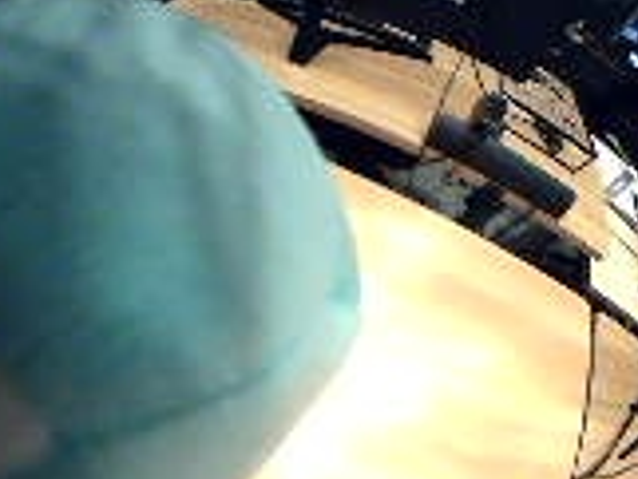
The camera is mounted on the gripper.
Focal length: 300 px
Which of these is closer to the viewer: point column 425, row 445 or point column 418, row 100?
(A) point column 418, row 100 (B) point column 425, row 445
(B)
I'd like to know which is nearer the camera: point column 588, row 203 or point column 556, row 263.
(A) point column 556, row 263 (B) point column 588, row 203
(B)
How far is point column 374, row 473 from where the picture was taken?
(A) 0.641 metres (B) 0.146 metres (C) 0.070 metres (D) 0.306 metres
(D)
From this vantage point, how far off is point column 386, row 473?
(A) 0.306 metres (B) 0.554 metres
(A)
